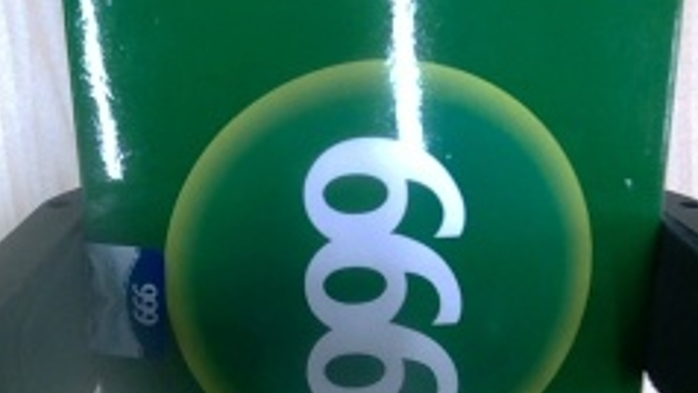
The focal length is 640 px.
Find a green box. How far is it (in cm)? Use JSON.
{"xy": [373, 89], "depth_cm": 7.6}
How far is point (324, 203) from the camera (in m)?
0.079
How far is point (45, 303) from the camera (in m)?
0.074
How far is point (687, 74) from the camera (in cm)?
20.5
